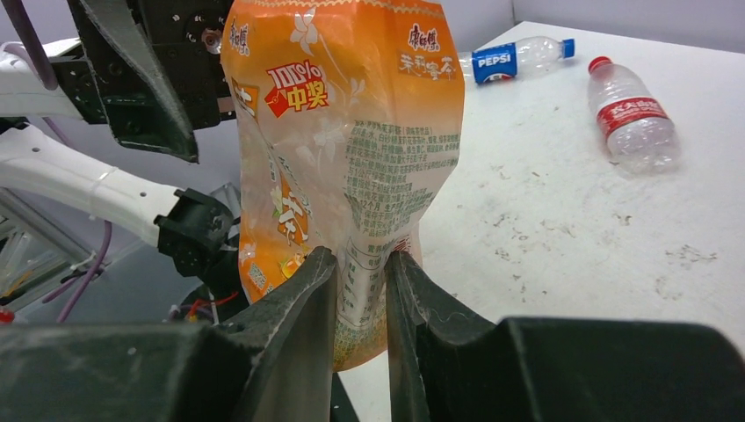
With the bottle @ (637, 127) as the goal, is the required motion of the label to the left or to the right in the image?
right

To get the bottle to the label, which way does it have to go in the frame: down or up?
up

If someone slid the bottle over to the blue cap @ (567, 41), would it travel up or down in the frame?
up

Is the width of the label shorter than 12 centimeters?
yes

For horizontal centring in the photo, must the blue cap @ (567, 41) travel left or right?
left

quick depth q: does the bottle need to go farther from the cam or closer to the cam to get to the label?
farther

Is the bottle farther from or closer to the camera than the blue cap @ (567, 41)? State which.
closer

